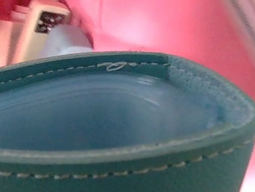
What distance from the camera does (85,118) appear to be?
101mm

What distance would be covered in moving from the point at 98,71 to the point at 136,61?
1.4 cm

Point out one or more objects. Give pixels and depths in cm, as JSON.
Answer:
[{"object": "teal wallet", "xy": [92, 181], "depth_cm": 4.6}]

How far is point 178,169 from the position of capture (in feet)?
0.161

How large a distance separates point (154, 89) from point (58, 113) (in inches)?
1.39

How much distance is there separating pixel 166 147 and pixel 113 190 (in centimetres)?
1.1

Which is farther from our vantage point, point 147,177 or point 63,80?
point 63,80

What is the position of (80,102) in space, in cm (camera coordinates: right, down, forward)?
(-1.7, 0.2, 10.1)

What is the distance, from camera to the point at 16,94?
95mm

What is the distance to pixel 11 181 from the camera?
1.80 inches

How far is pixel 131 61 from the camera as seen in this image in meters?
0.103

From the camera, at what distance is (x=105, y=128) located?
104 mm

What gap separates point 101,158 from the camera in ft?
0.147

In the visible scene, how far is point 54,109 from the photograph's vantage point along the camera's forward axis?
0.322 feet

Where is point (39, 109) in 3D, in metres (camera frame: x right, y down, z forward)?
(-0.031, 0.005, 0.097)

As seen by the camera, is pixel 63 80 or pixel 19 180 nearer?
pixel 19 180

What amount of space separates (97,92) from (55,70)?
17mm
